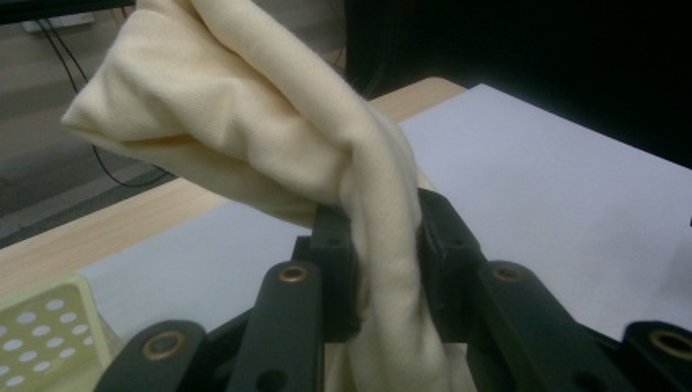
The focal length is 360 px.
sensor-to-cream cloth at (245, 123) distance (mm)	87
distance camera to point (606, 252) (mm)	358
point (400, 108) camera range (mm)	595
more remote of point (516, 56) and point (469, 222)	point (516, 56)
Euclidean point (469, 222)–the cream cloth at (245, 123) (mm)	339
camera range to point (511, 293) (mm)	64
point (221, 102) ↔ point (516, 56) distance (mm)	1058
